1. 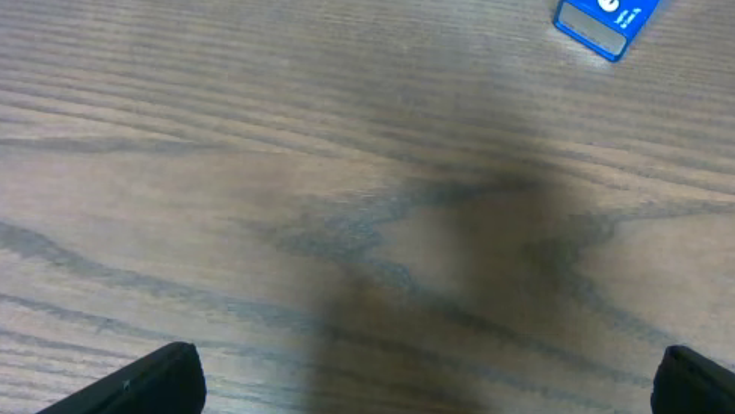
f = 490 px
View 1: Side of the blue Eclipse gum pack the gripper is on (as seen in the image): left
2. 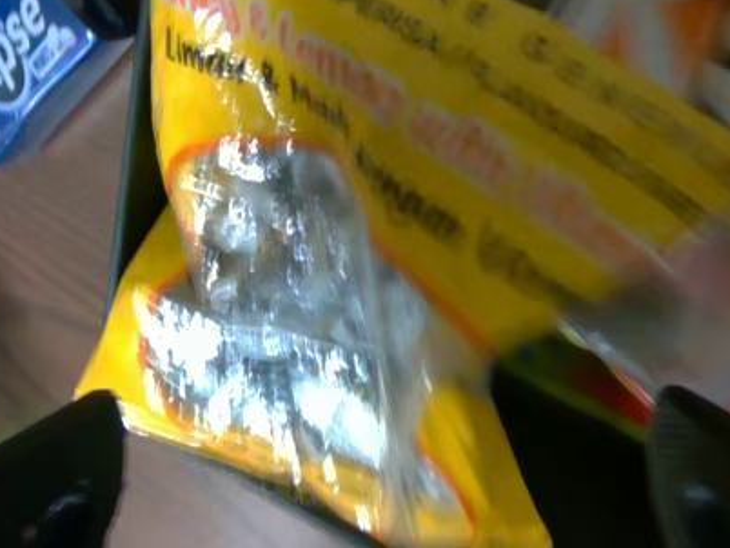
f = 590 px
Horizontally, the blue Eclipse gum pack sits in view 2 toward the left.
